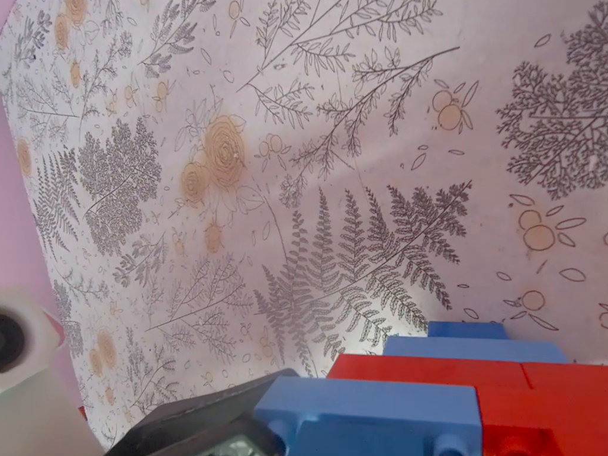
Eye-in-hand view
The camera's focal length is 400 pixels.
Please compute the straight-line distance between point (372, 104) and point (519, 40). Measure in m. Tell me briefly.
Answer: Straight-line distance, point (372, 104) to point (519, 40): 0.067 m.
how far apart point (409, 219) and point (201, 219)
Measure in m. Use a full sentence.
Answer: The straight-line distance between point (409, 219) and point (201, 219) is 0.164 m.
what depth is point (519, 40) at
Measure in m. Use a full sentence.
Answer: Looking through the camera, point (519, 40) is about 0.147 m away.
